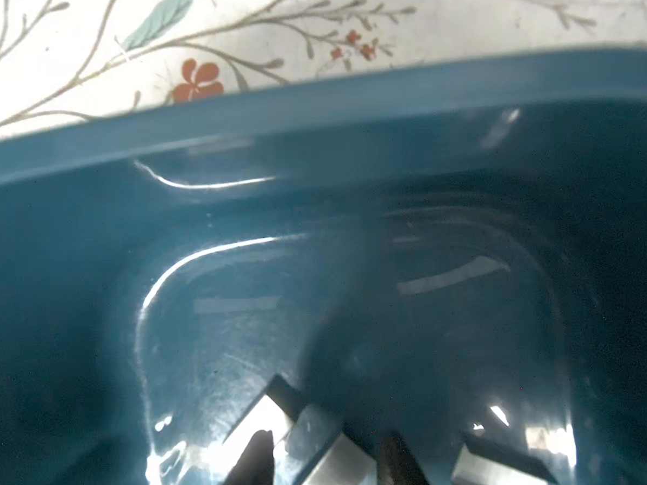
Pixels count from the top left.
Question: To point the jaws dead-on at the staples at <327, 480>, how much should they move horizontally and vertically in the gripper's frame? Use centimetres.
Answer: You'd go 0.1 cm to the right and 2.0 cm down.

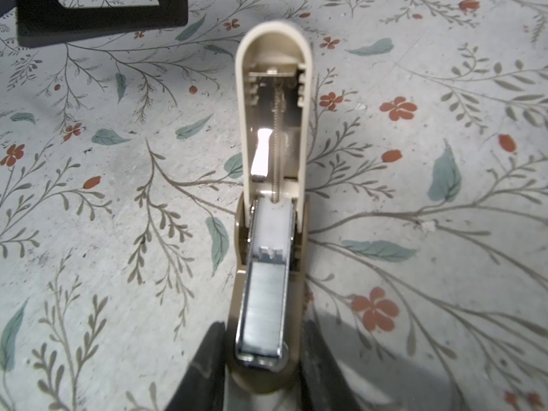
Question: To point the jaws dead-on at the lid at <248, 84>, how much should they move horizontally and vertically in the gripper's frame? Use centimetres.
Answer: You'd go 0.3 cm to the left and 7.9 cm up.

